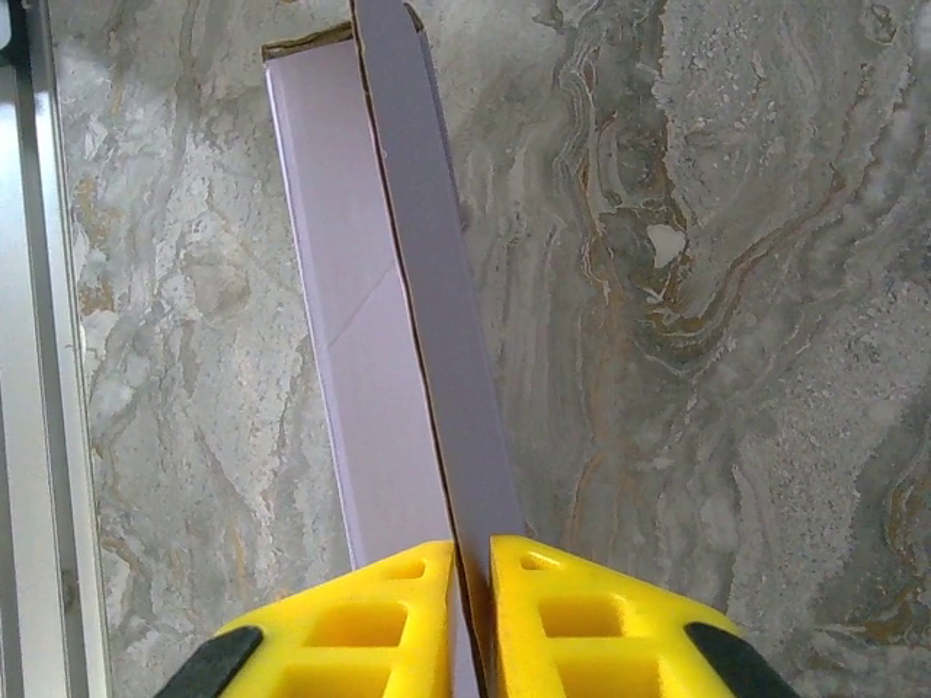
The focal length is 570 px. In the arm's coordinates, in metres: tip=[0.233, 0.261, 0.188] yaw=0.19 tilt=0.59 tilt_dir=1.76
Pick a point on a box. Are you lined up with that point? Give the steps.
Box: at (422, 464)
Spot straight below the gripper: (471, 482)
Offset right in the image ≈ -0.010 m
Offset up in the image ≈ 0.015 m
Image right, in the arm's axes = (cos(yaw), sin(yaw)) = (cos(0.19), sin(0.19)) = (0.982, 0.189)
Image up, in the arm's axes = (-sin(yaw), cos(yaw)) = (-0.189, 0.982)
Move = offset right × image right + offset up × image up = -0.010 × (0.982, 0.189) + 0.015 × (-0.189, 0.982) = (-0.013, 0.013) m
Goal = tip + move = (0.233, 0.261) + (-0.013, 0.013) = (0.220, 0.274) m
Length of the move = √((-0.013)² + 0.013²) = 0.018 m
Lined up (within 0.02 m)? 0.018 < 0.02, so yes
